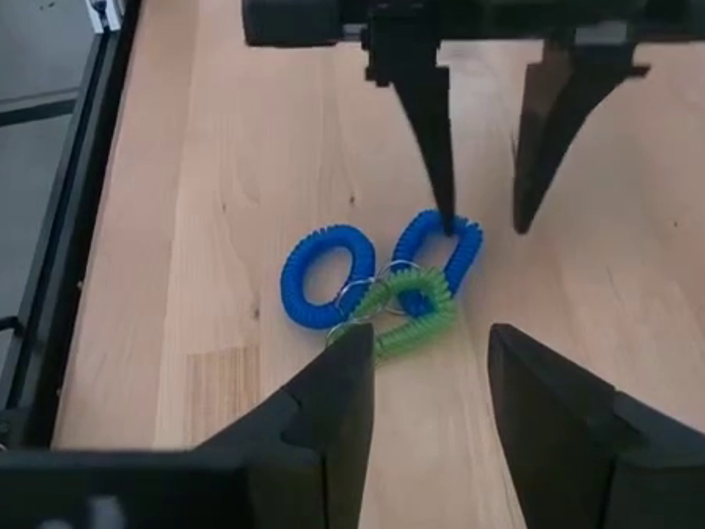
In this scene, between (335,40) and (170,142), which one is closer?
(335,40)

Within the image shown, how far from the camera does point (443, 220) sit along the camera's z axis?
0.22 meters

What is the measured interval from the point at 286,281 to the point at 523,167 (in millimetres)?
115

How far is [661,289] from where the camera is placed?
0.681ft

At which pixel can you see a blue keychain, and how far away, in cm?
(454, 242), 23.7 cm

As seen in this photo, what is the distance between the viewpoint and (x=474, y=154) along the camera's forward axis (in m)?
0.26

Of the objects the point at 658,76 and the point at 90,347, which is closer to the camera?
the point at 90,347

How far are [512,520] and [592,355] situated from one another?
72 millimetres

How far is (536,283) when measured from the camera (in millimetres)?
220

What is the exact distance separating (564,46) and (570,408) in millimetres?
155

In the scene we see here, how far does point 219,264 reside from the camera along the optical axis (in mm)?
255

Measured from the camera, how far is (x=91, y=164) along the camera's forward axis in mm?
303

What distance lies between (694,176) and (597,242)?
0.06 meters

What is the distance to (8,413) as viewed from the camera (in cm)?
22.3

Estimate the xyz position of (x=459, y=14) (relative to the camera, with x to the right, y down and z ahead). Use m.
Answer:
(0.037, -0.086, 0.173)

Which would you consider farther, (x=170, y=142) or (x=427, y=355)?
(x=170, y=142)

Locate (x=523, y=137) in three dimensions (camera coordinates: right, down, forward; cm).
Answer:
(7.2, -5.3, 20.9)

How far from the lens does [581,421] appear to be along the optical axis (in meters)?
0.06
